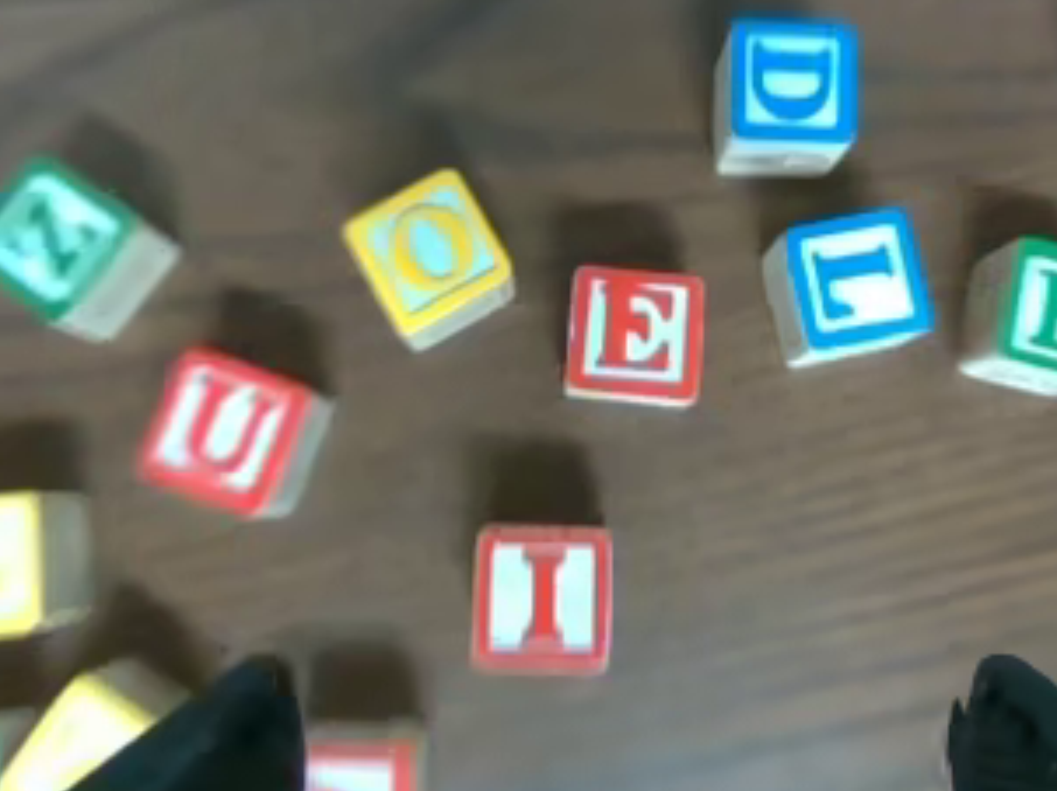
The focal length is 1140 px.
- Tell me how wide the red-rimmed cube seen at <537, 565> is.
[a] 1.8 cm
[b] 2.9 cm
- [b] 2.9 cm
- How far off is the red-rimmed cube seen at <537, 565> from whoever took this picture?
[a] 24.6 cm
[b] 50.6 cm
- [a] 24.6 cm
- Roughly how far is the red-rimmed cube seen at <537, 565> from the block seen at <421, 236> in the actual scene?
[a] 12.3 cm
[b] 7.8 cm
- [b] 7.8 cm
- depth from camera for the block seen at <421, 236>
[a] 26.0 cm
[b] 16.0 cm
- [a] 26.0 cm
